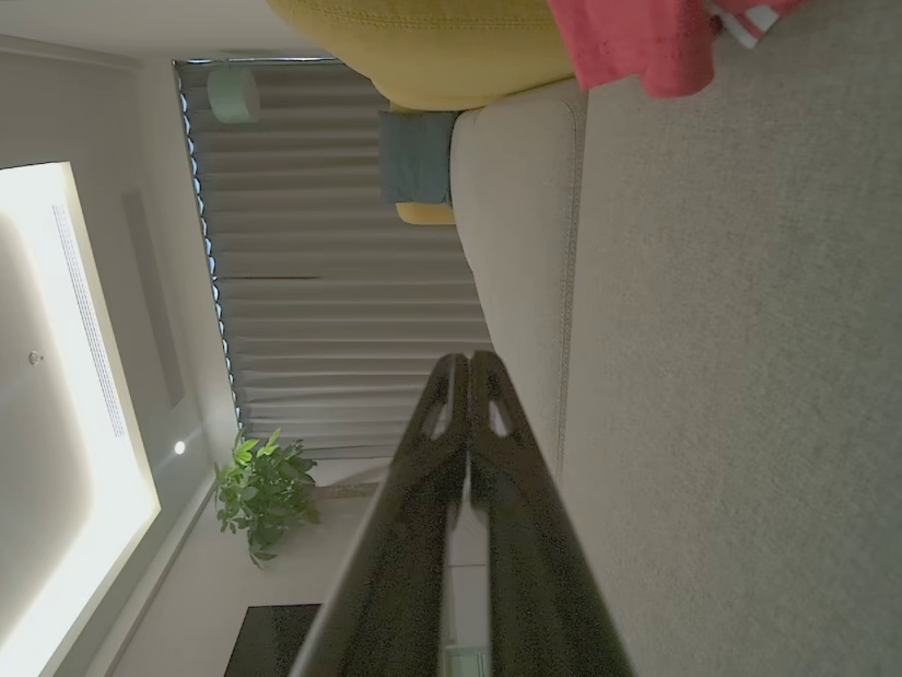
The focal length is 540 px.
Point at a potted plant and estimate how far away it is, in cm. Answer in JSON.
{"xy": [260, 490], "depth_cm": 352.0}
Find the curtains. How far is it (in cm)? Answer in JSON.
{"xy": [331, 249], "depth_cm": 388.0}
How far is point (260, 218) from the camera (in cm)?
375.5
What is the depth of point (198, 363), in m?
3.934
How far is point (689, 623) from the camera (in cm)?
23.6
